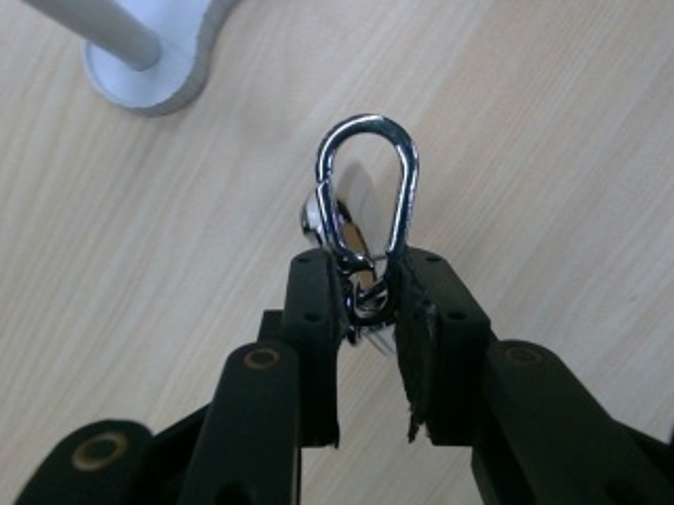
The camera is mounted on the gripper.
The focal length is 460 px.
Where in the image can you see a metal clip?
[367, 190]

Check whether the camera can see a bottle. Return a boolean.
false

